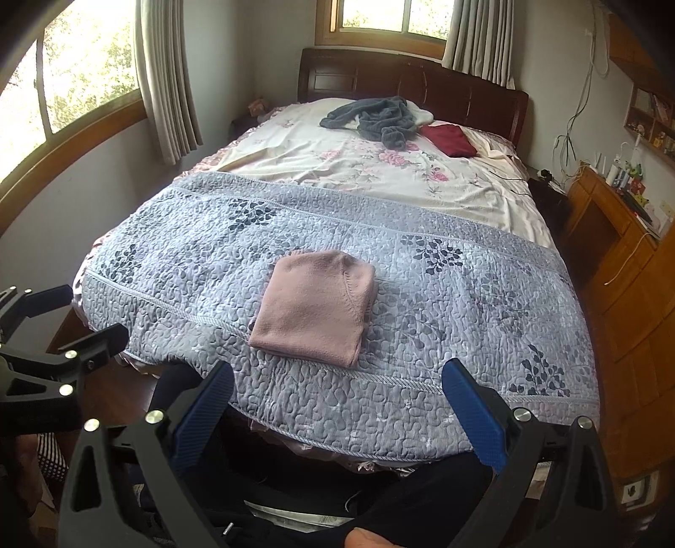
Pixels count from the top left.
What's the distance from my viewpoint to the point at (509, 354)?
48.9 cm.
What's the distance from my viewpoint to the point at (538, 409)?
38.9 cm.
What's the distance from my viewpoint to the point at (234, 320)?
52.2 cm.
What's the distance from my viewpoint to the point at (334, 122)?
132.5 cm.
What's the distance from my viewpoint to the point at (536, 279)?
64.3 cm.
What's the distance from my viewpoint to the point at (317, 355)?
47.3 cm.
